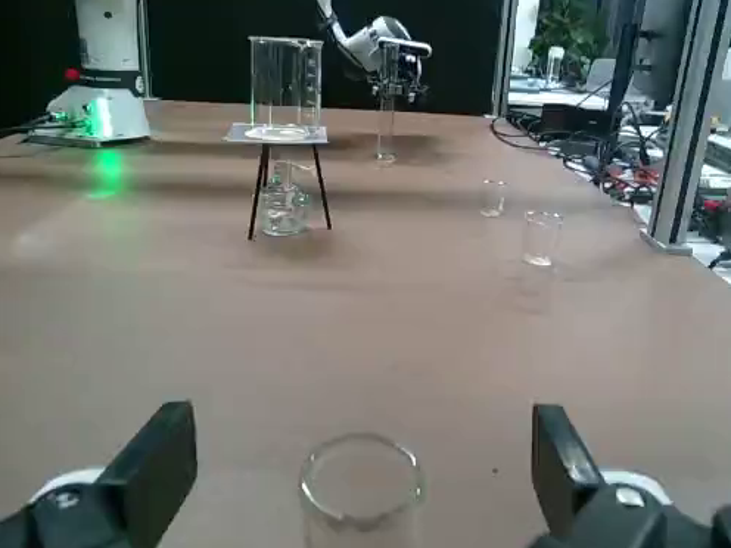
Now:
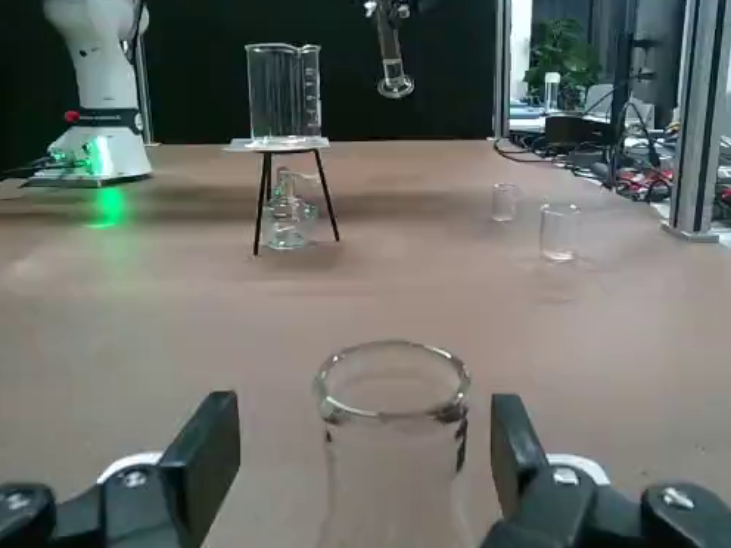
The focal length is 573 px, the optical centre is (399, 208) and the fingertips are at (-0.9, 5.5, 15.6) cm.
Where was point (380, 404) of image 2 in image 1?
[346, 505]
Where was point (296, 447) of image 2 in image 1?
[270, 451]
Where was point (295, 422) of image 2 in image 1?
[272, 426]
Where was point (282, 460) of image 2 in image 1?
[253, 463]
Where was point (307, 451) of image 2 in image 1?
[280, 457]
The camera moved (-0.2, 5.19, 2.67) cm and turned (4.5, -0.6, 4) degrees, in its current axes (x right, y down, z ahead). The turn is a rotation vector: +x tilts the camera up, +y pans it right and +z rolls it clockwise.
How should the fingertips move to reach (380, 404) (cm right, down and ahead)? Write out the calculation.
In image 1: (346, 505)
Lens distortion: small
Without the rotation = (346, 505) rotated by (-4.5, 0.6, -4) degrees = (373, 567)
Disparity in y = 567 - 404 = 163 px
Pixels from centre = 567 - 208 = 359 px
Depth = (focal length × move down - pixels from centre × move ahead) / disparity = (573 × 5.19 - 359 × 2.67) / 163 = (2973.87 - 958.53) / 163 = 2015.34 / 163 = 12.4 cm
Right of the camera = (x - centre x) × depth / focal length = (380 - 399) × 12.4 / 573 = -0.4 cm
Down from the camera = (y - centre y) × depth / focal length = (404 - 208) × 12.4 / 573 = 4.2 cm
From the fingertips = (right, down, depth) - fingertips = (-0.4, 4.2, 12.4) - (-0.9, 5.5, 15.6) = (0.5, -1.3, -3.2) cm
Is that point where the fingertips would close? maybe
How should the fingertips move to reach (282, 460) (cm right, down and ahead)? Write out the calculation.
In image 1: (253, 463)
Lens distortion: small
Without the rotation = (253, 463) rotated by (-4.5, 0.6, -4) degrees = (274, 528)
Disparity in y = 528 - 460 = 68 px
Pixels from centre = 528 - 208 = 320 px
Depth = (focal length × move down - pixels from centre × move ahead) / disparity = (573 × 5.19 - 320 × 2.67) / 68 = (2973.87 - 854.4) / 68 = 2119.47 / 68 = 31.2 cm
Right of the camera ≈ -6.5 cm
Down from the camera ≈ 13.8 cm
From the fingertips = (right, down, depth) - fingertips = (-6.5, 13.8, 31.2) - (-0.9, 5.5, 15.6) = (-5.6, 8.3, 15.6) cm
Is that point where the fingertips would close? no
